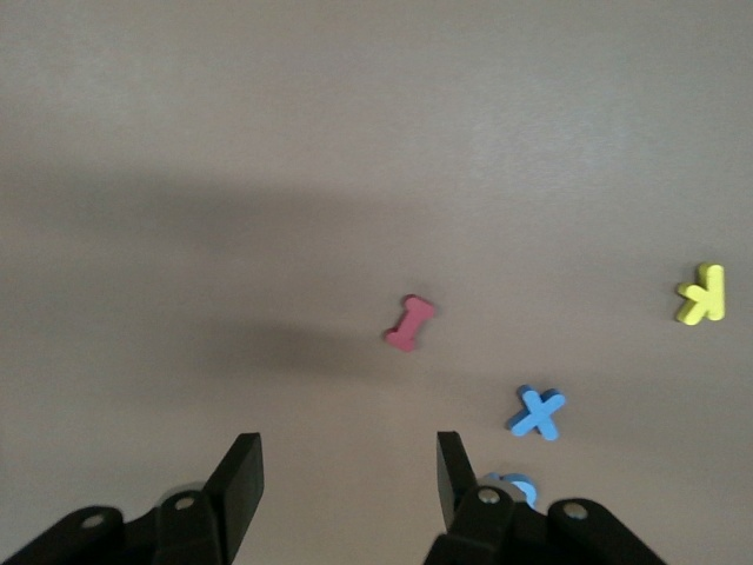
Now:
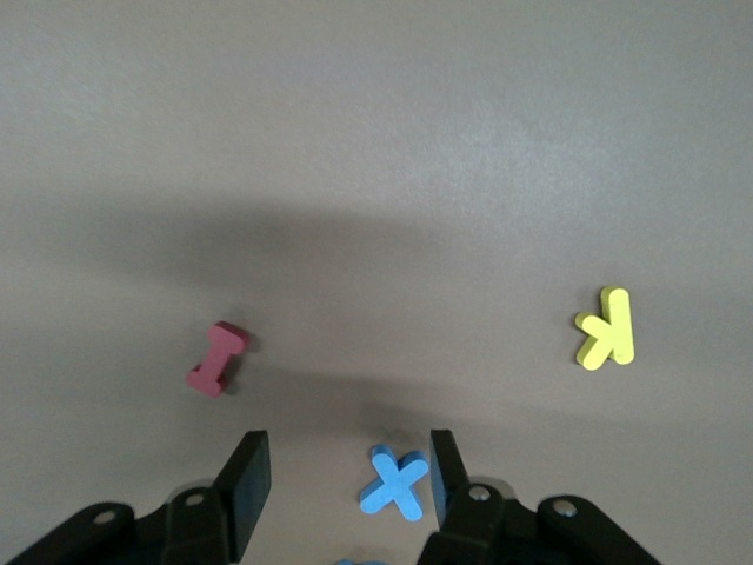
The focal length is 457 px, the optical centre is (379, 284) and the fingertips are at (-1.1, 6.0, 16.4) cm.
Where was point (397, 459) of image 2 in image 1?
[540, 395]
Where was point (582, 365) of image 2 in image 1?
[683, 322]
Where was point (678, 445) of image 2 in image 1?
out of view
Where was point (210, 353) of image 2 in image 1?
[406, 318]
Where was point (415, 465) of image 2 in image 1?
[555, 398]
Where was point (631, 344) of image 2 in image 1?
[723, 306]
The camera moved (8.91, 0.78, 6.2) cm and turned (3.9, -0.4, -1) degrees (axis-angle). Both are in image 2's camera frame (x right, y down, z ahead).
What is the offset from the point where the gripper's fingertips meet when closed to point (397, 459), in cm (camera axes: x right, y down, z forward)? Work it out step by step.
Same point in image 1: (540, 395)
Lens distortion: small
With the camera's turn undone = (540, 395) rotated by (-3.9, 0.4, 1) degrees = (544, 432)
Disparity in x = 544 − 397 = 147 px
Pixels from centre = 544 − 379 = 165 px
Depth = (focal length × move right − pixels from centre × move ahead) ÷ disparity = (457 × 8.91 − 165 × 6.2) ÷ 147 = (4071.87 − 1023) ÷ 147 = 3048.87 ÷ 147 = 20.7 cm
Right of the camera = (x − centre x) × depth ÷ focal length = (397 − 379) × 20.7 ÷ 457 = 0.8 cm
Down from the camera = (y − centre y) × depth ÷ focal length = (459 − 284) × 20.7 ÷ 457 = 7.9 cm
From the fingertips = (right, down, depth) − fingertips = (0.8, 7.9, 20.7) − (-1.1, 6.0, 16.4) = (1.9, 1.9, 4.3) cm
Between the fingers? no
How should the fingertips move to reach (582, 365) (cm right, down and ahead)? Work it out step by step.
Same point in image 1: (683, 322)
Lens distortion: small
With the camera's turn undone = (683, 322) rotated by (-3.9, 0.4, 1) degrees = (689, 359)
Disparity in x = 689 − 582 = 107 px
Pixels from centre = 689 − 379 = 310 px
Depth = (focal length × move right − pixels from centre × move ahead) ÷ disparity = (457 × 8.91 − 310 × 6.2) ÷ 107 = (4071.87 − 1922) ÷ 107 = 2149.87 ÷ 107 = 20.1 cm
Right of the camera = (x − centre x) × depth ÷ focal length = (582 − 379) × 20.1 ÷ 457 = 8.9 cm
Down from the camera = (y − centre y) × depth ÷ focal length = (365 − 284) × 20.1 ÷ 457 = 3.6 cm
From the fingertips = (right, down, depth) − fingertips = (8.9, 3.6, 20.1) − (-1.1, 6.0, 16.4) = (10.0, -2.4, 3.7) cm
Between the fingers? no
